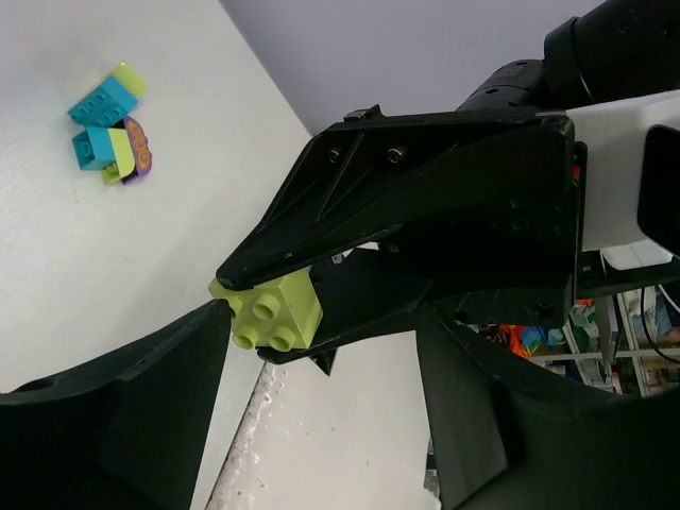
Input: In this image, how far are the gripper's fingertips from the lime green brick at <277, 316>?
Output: I estimate 1.5 centimeters.
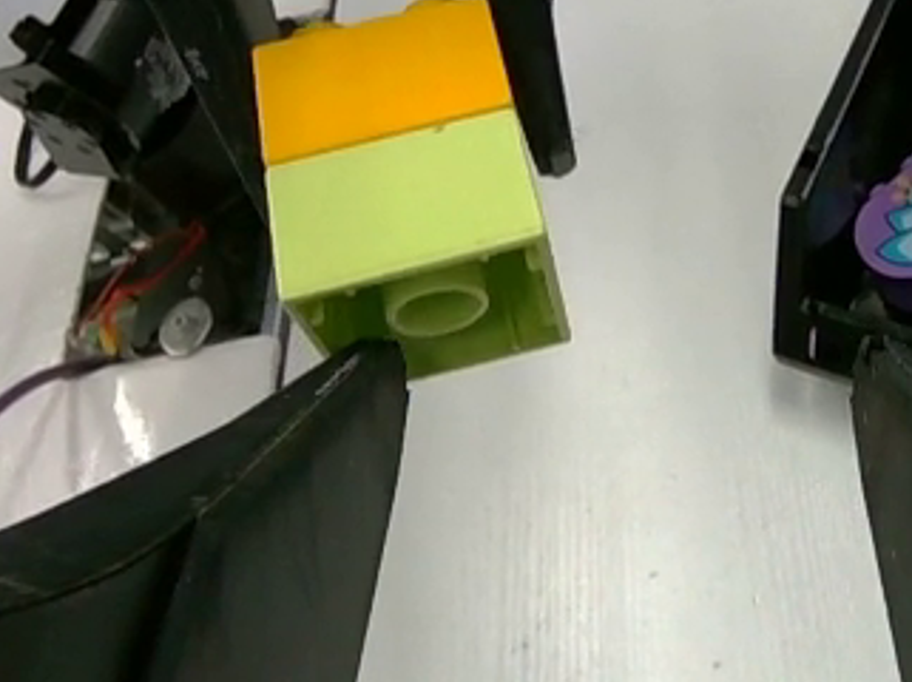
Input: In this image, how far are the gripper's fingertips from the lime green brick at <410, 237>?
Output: I estimate 3.6 centimeters.
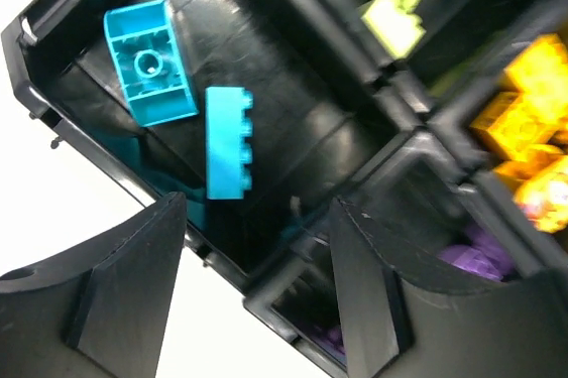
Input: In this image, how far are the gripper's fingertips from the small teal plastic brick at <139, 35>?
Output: I estimate 10.5 centimeters.
